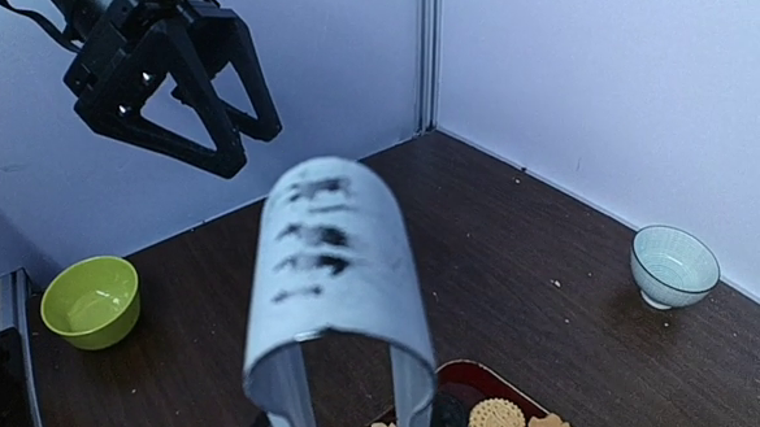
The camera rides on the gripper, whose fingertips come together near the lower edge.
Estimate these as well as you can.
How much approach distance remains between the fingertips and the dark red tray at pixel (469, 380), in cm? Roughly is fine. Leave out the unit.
19

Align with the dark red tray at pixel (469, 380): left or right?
right

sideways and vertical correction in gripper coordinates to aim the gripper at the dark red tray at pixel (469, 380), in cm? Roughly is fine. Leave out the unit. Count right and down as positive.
[10, 20]

